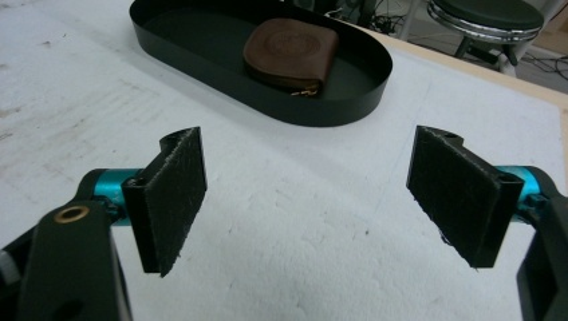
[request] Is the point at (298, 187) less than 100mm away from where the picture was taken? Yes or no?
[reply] no
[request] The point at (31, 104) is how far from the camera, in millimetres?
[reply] 242mm, roughly.
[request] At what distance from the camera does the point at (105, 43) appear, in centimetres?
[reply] 31.5cm from the camera.
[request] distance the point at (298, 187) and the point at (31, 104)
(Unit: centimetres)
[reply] They're about 23.3cm apart.
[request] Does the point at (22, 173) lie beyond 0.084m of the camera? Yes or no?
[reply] yes
